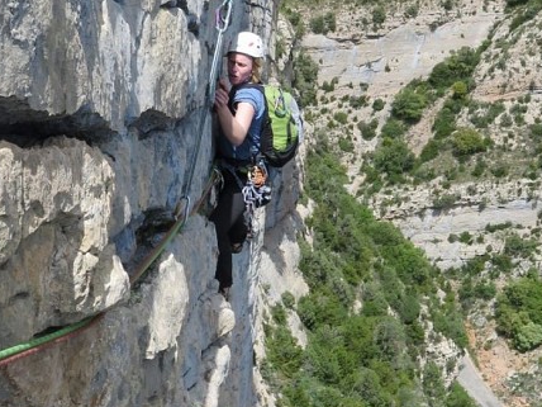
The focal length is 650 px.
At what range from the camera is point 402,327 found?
28.0m

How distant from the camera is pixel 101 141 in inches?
154

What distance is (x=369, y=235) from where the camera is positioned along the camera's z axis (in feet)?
119

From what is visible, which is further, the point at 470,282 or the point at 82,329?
the point at 470,282

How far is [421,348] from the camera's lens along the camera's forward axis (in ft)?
101

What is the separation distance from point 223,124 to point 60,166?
3.00m

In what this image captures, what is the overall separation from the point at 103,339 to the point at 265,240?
17328 mm

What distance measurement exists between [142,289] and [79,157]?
1634 mm

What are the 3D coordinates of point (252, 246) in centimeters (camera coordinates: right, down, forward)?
(-31, 71, 1087)

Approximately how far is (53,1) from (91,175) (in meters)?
1.02

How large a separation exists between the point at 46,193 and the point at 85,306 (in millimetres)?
785

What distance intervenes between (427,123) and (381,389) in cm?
2468

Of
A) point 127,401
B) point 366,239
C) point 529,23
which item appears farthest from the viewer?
point 529,23

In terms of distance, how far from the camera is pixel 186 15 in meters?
4.94

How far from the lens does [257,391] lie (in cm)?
1584

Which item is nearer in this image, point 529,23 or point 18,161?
point 18,161

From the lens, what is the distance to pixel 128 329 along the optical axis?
14.9 ft

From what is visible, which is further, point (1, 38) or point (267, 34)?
point (267, 34)

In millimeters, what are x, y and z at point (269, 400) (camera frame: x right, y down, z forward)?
(-61, 5075, 17131)

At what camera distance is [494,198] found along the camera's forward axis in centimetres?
3927

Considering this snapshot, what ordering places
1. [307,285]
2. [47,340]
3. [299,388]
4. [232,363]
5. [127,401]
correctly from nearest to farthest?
[47,340] → [127,401] → [232,363] → [299,388] → [307,285]

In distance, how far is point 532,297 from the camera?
119 ft

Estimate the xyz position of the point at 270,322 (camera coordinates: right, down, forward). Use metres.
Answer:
(-0.03, 3.61, 19.99)
